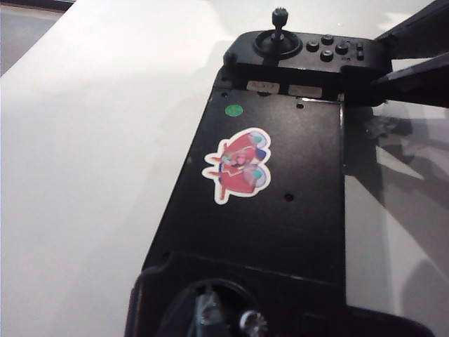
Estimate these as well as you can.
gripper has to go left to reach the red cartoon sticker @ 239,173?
no

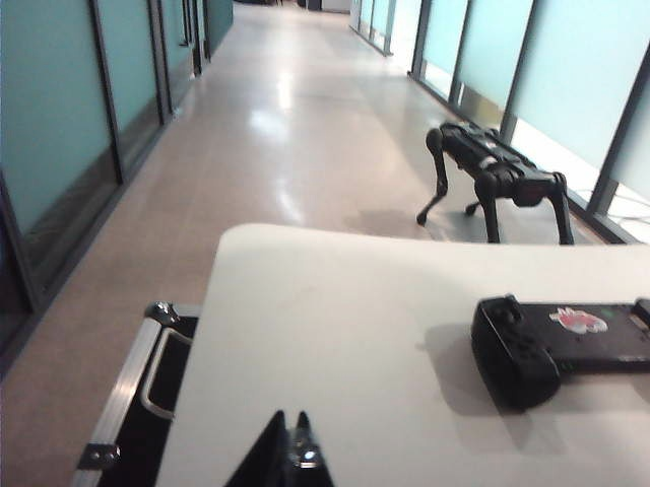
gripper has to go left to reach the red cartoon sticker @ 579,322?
no

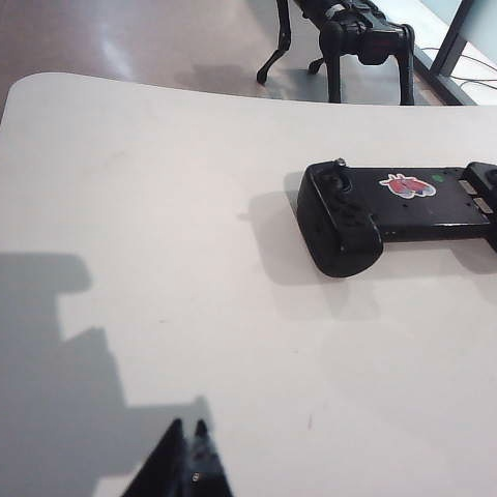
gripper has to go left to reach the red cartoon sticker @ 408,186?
no

